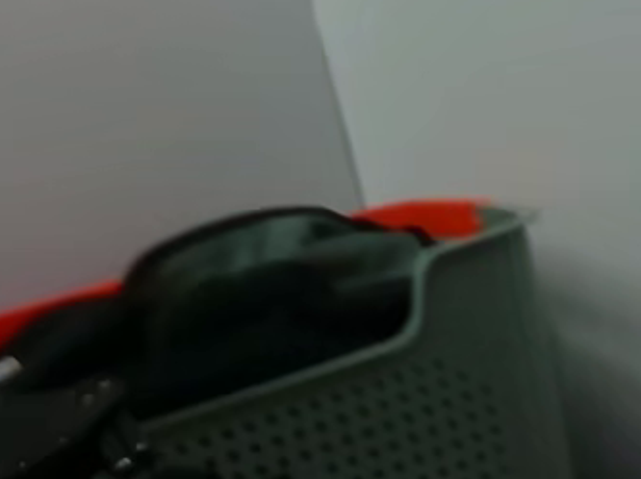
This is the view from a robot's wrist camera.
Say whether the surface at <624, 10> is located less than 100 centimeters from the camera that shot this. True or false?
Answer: true
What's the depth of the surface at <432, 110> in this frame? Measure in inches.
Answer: 30.7 inches
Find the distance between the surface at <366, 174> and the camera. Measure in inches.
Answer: 34.4 inches
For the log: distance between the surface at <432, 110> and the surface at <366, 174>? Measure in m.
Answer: 0.110 meters
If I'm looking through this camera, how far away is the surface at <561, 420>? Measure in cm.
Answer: 59.1 centimeters
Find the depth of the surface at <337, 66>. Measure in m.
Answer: 0.868 meters
